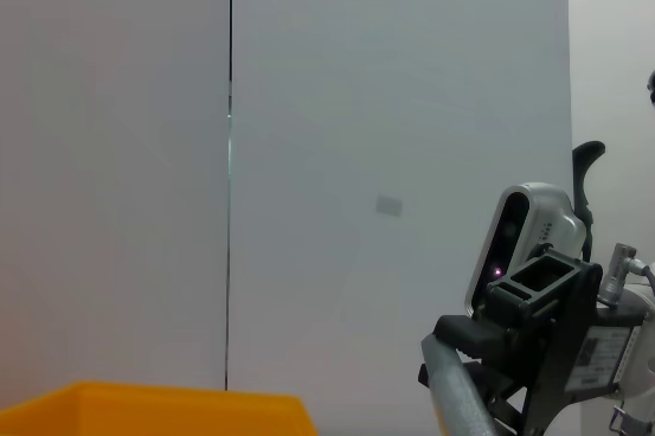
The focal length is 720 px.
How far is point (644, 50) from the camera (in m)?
2.354
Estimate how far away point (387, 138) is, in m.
0.843
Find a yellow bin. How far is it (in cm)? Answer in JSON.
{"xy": [88, 409], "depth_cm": 55.5}
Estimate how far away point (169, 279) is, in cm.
75.2
